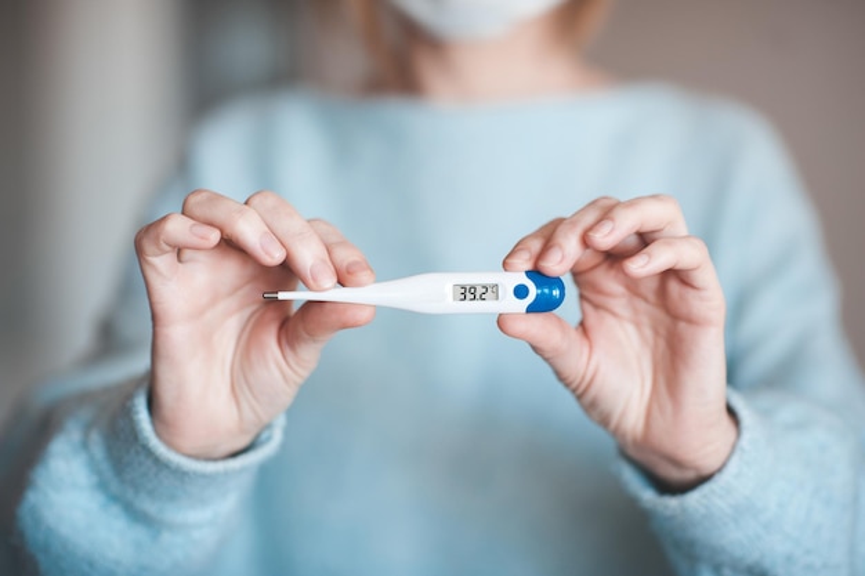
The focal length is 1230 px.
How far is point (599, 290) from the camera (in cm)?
56.8
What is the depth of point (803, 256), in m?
0.71
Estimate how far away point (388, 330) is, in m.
0.72
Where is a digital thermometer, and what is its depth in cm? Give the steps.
Location: (448, 293)
Opposite edges: (265, 296), (564, 293)
Apparent size = √((564 - 265)² + (296 - 293)²) = 299 px
Real size ≈ 12.6 cm
Distance from the camera = focal length · real size / apparent size = 1230 · 12.6 / 299 = 51.8 cm
